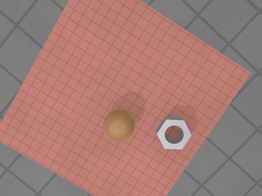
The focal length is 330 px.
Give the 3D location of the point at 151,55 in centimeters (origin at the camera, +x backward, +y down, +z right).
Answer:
(-42.9, -5.4, 2.7)

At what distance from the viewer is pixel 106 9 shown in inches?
16.64

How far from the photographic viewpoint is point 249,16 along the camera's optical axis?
16.41 inches

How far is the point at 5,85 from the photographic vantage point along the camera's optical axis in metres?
0.444

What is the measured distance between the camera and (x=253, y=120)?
43.6 cm

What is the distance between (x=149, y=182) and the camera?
1.495 ft

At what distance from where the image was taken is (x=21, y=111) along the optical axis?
0.448m

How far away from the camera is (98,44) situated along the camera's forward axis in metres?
0.430

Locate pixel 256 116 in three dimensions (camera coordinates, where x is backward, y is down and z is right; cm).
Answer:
(-43.5, 2.4, 16.6)

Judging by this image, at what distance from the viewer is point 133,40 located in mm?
427

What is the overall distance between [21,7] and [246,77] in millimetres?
297

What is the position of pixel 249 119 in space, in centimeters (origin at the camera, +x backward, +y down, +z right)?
(-43.7, 2.9, 15.7)

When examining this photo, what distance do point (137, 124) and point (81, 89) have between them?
0.085 meters

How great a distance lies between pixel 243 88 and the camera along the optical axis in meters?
0.431
